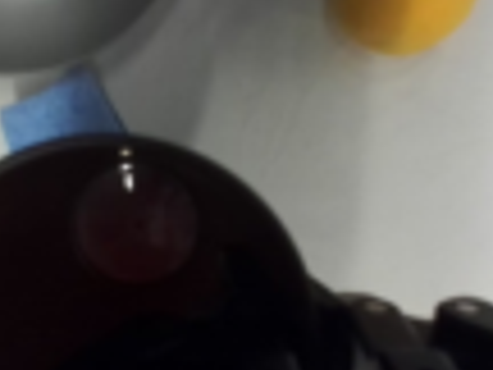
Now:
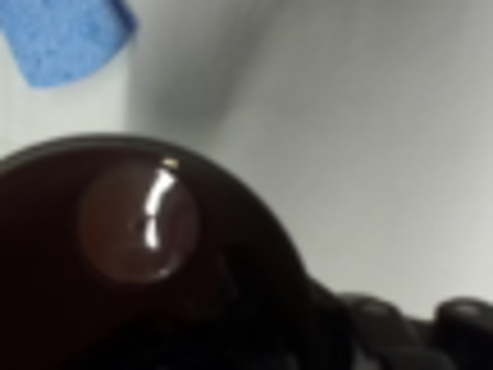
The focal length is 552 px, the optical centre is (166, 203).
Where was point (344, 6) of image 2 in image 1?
[363, 127]
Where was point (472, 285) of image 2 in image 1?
out of view
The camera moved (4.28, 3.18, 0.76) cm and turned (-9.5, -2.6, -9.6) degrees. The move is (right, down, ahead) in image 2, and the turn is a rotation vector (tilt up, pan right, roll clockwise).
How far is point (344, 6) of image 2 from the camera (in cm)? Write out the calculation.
In image 1: (363, 127)
Lens distortion: small
Corrected for the turn = (363, 127) rotated by (9.5, 2.6, 9.6) degrees = (417, 67)
Disparity in x = 417 - 344 = 73 px
Pixels from centre = 417 - 166 = 251 px
Depth = (focal length * move right - pixels from centre * move ahead) / disparity = (552 * 4.28 - 251 * 0.76) / 73 = (2362.56 - 190.76) / 73 = 2171.8 / 73 = 29.8 cm
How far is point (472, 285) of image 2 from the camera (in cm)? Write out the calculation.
In image 1: out of view, so can't triangulate
Estimated depth: about 35.4 cm
